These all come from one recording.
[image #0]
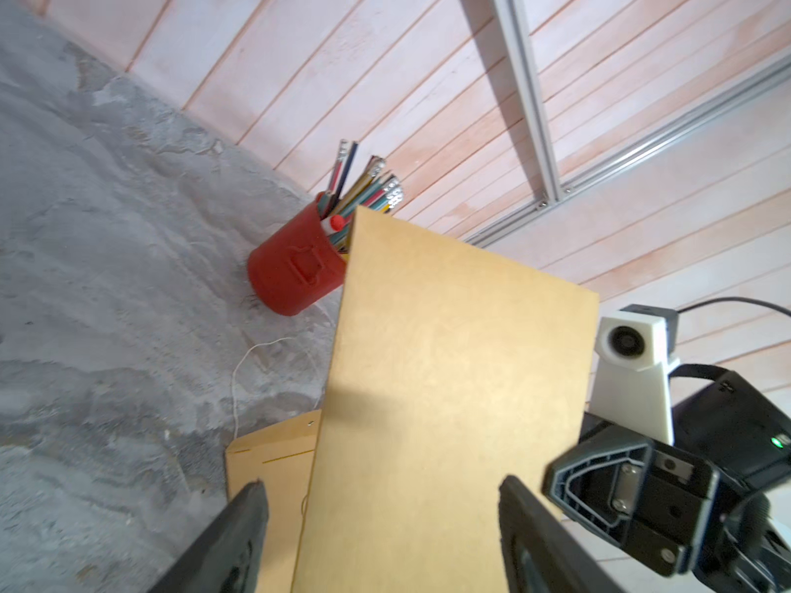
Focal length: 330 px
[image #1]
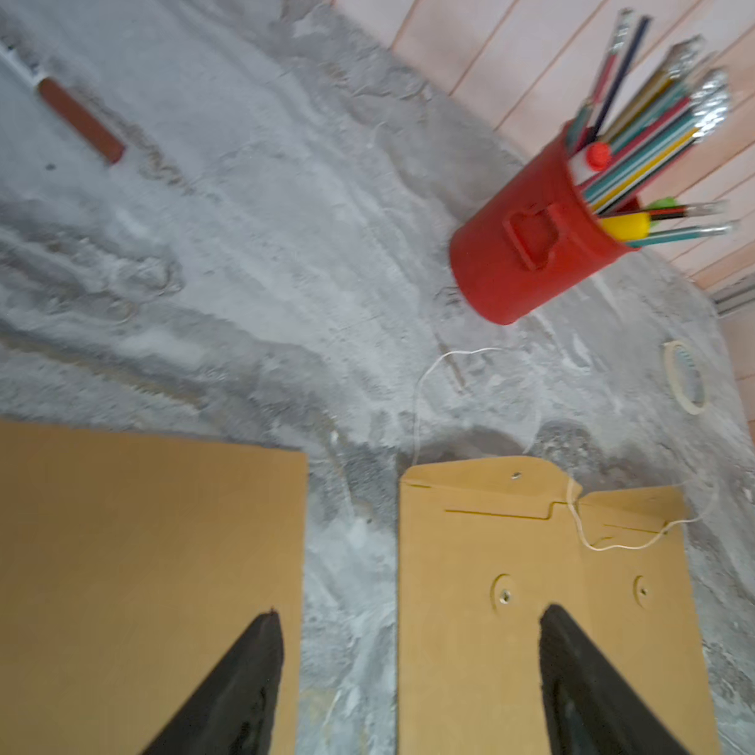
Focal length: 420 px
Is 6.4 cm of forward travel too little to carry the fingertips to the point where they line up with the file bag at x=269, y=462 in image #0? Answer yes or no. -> Yes
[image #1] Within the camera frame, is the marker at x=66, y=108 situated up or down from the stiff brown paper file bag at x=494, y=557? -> Up
